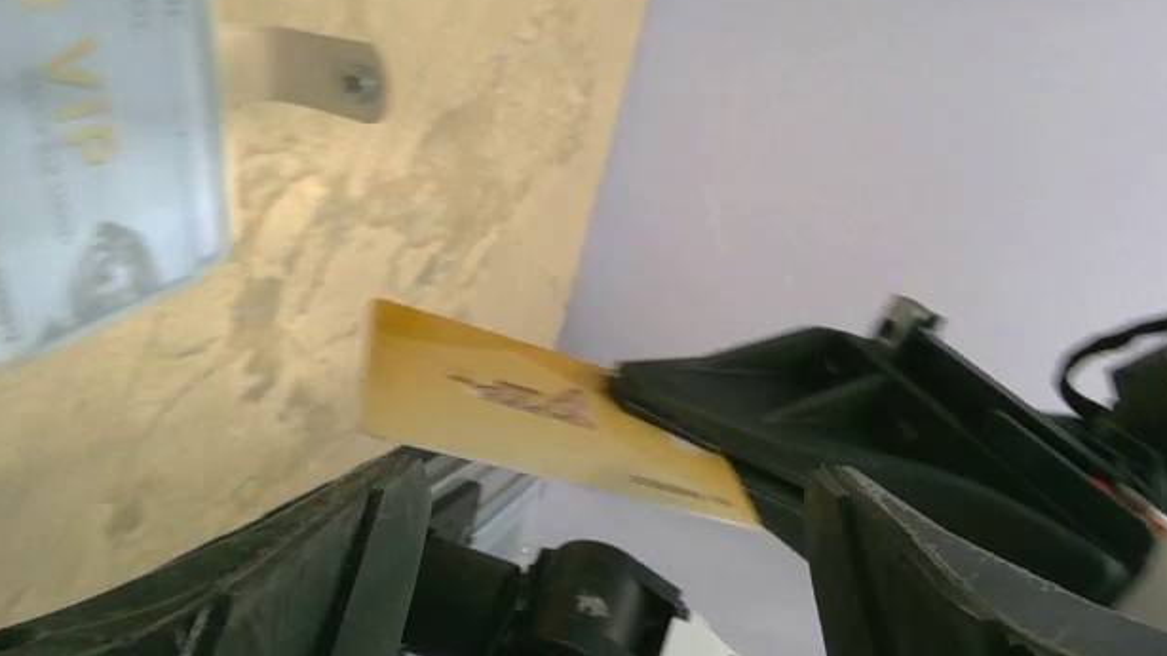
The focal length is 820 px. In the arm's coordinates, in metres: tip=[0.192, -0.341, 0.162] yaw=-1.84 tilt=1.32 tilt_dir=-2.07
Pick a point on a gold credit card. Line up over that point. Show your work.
Gold credit card: pixel (485, 398)
Where the gripper would land: (412, 422)
Gap right in the image ≈ 0.013 m
Gap up in the image ≈ -0.012 m (measured in the arm's xy plane; from this camera angle, the point appears above the landing spot)
Image right, in the arm's axes = (cos(yaw), sin(yaw)) = (cos(-1.84), sin(-1.84)) = (-0.266, -0.964)
Image up, in the arm's axes = (-sin(yaw), cos(yaw)) = (0.964, -0.266)
Move = gap right × image right + gap up × image up = 0.013 × (-0.266, -0.964) + (-0.012) × (0.964, -0.266) = (-0.015, -0.009) m
New position = tip + move = (0.192, -0.341) + (-0.015, -0.009) = (0.177, -0.350) m
Distance to move = √((-0.015)² + (-0.009)²) = 0.017 m
Lined up before the move (within 0.02 m)? 0.017 < 0.02, so yes
